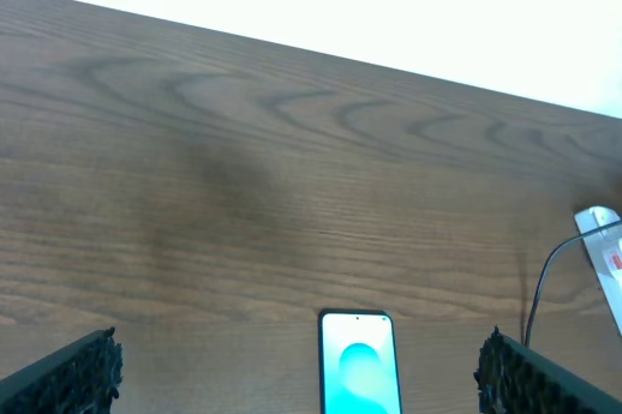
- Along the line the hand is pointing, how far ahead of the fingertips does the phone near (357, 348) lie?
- Approx. 8 inches
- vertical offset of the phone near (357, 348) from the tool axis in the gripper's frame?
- Down 8 inches
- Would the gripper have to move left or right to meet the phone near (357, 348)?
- Right
